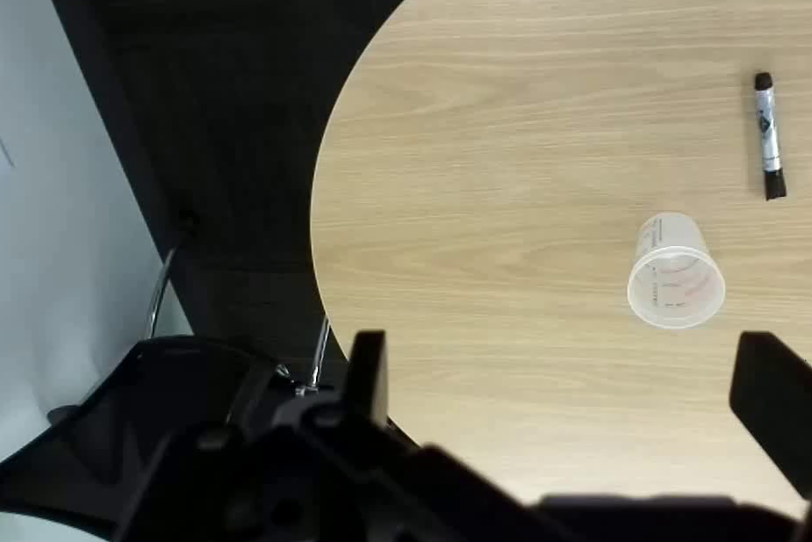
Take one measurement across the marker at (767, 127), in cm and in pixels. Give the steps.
Actual size: about 13.3 cm
Edge pixels: (761, 71), (776, 198)
Size in the image = sqrt((776 - 761)^2 + (198 - 71)^2) = 128 px
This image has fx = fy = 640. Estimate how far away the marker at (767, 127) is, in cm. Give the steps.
Depth = focal length * actual size / size in the image = 640 * 13.3 / 128 = 66.5 cm
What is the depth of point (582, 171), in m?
0.716
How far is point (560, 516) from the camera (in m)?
0.095
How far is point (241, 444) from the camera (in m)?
0.108
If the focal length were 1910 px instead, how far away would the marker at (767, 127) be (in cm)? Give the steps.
Depth = focal length * actual size / size in the image = 1910 * 13.3 / 128 = 198.5 cm
